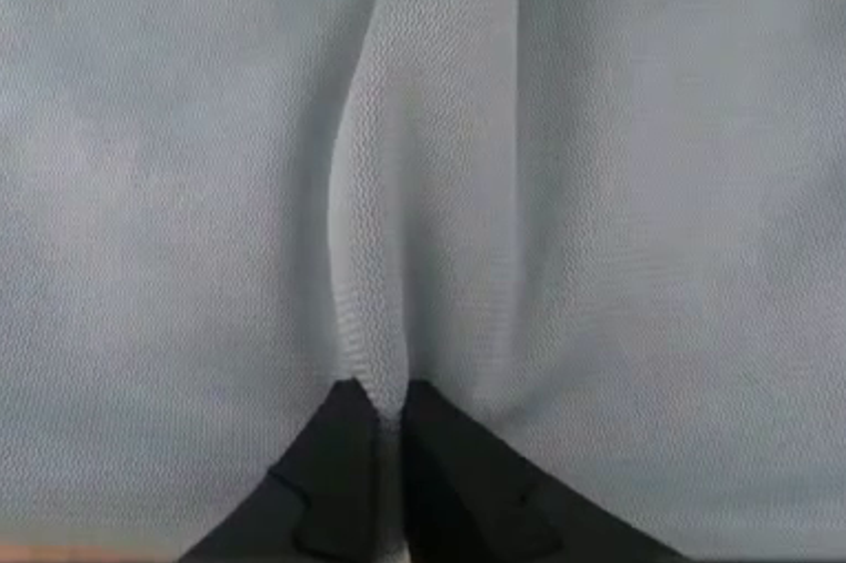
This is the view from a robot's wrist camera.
What's the approach-axis offset to the blue towel at 180,224 from the fingertips, in meters? 0.015 meters
how do i move the hand so it points straight at the blue towel at 180,224, left/right and up/down
Use meters. left: 0.032 meters / up: 0.027 meters
